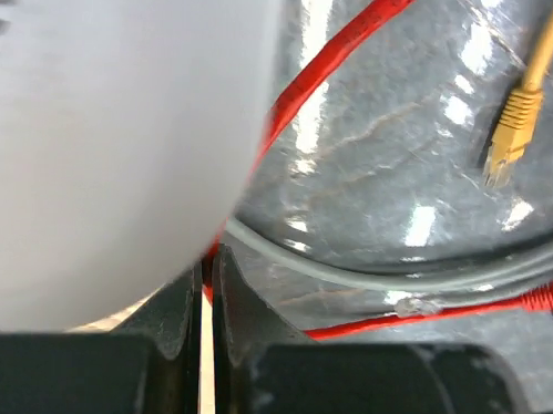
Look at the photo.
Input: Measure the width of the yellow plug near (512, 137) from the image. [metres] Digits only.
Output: 0.015
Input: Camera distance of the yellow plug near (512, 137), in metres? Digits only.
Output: 0.176
